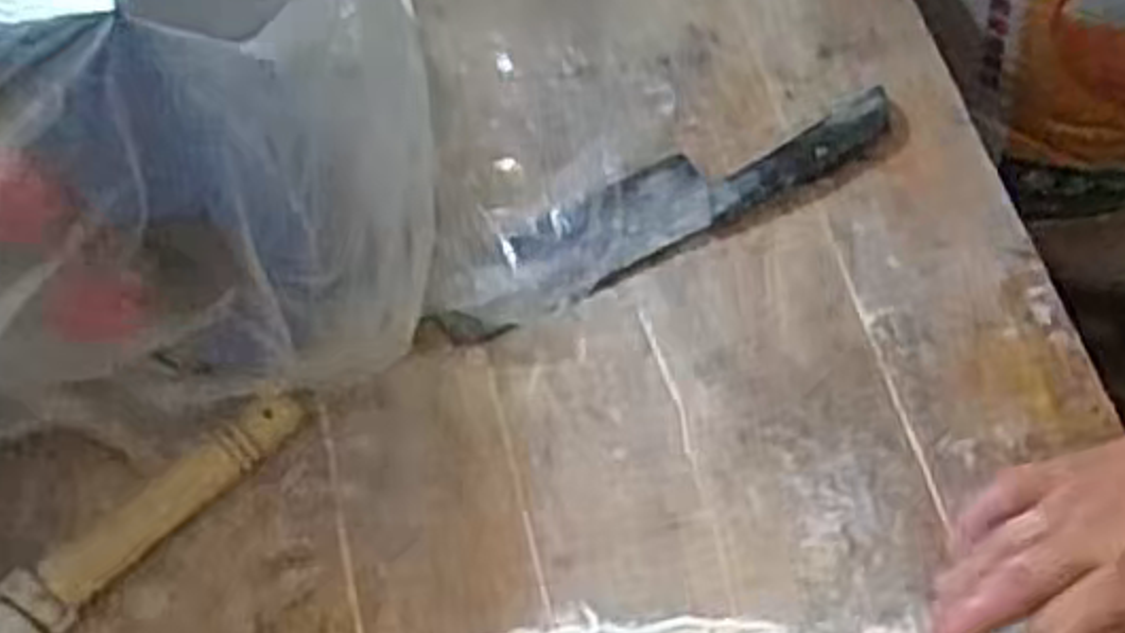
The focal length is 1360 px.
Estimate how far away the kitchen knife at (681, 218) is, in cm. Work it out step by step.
Edge pixels: (428, 320), (891, 101)
True size across the view ≈ 26.2 cm
Apparent size = √((891 - 428)² + (320 - 101)²) = 512 px
Distance from the camera = focal length × true size / apparent size = 1360 × 26.2 / 512 = 69.6 cm
